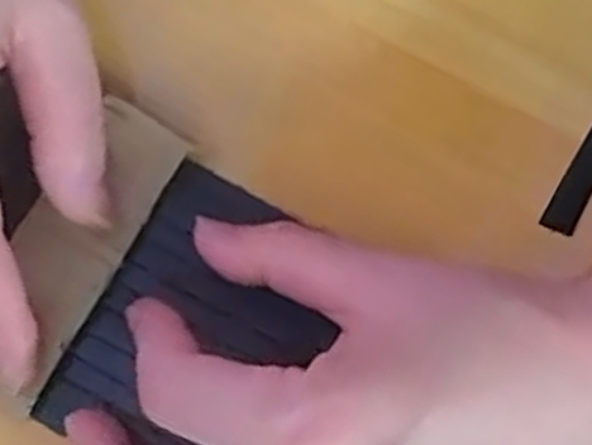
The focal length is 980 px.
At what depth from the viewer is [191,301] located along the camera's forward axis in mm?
258

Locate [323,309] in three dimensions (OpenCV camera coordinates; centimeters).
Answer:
(0.7, 2.2, 24.5)

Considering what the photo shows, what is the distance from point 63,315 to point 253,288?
0.164 ft

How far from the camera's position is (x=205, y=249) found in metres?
0.26

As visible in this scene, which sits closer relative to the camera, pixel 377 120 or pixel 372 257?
pixel 372 257

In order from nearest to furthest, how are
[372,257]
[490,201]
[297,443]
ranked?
1. [297,443]
2. [372,257]
3. [490,201]

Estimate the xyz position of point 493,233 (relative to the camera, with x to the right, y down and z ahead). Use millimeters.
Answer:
(57, 3, 276)

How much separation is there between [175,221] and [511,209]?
0.312 ft

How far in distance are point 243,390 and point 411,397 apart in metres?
0.04

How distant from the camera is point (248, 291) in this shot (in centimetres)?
25.5

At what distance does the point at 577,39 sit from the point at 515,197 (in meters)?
0.05

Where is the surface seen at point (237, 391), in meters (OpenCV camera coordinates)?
(-0.013, 0.038, 0.219)

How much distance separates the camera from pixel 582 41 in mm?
288

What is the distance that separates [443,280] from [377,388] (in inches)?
1.41

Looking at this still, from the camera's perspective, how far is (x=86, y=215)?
253mm

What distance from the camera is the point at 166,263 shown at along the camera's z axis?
0.866 ft

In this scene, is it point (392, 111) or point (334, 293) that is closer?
point (334, 293)

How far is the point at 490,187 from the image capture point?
0.28 metres

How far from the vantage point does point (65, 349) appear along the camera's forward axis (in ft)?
0.86

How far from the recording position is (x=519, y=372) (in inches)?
8.55

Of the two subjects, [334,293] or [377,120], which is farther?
[377,120]

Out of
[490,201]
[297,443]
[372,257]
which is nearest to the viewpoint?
[297,443]
